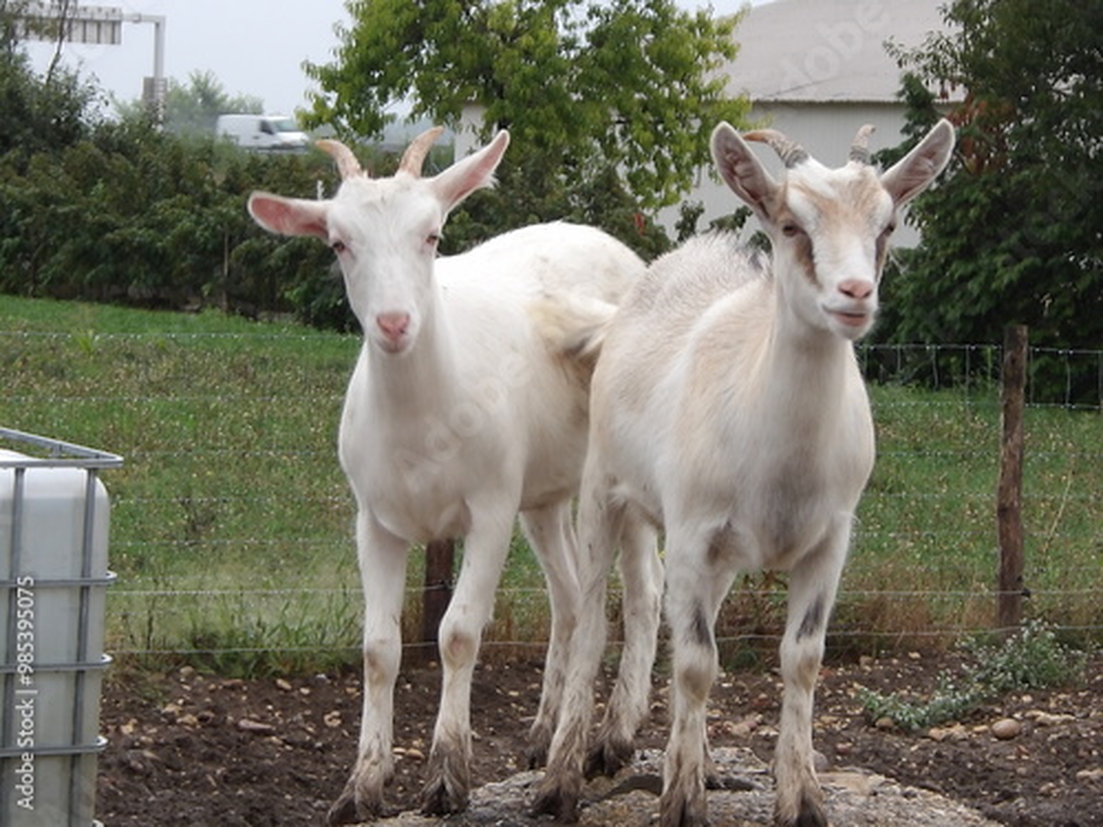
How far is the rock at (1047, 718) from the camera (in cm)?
811.7
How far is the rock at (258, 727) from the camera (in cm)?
758.2
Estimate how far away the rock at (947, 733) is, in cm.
802.3
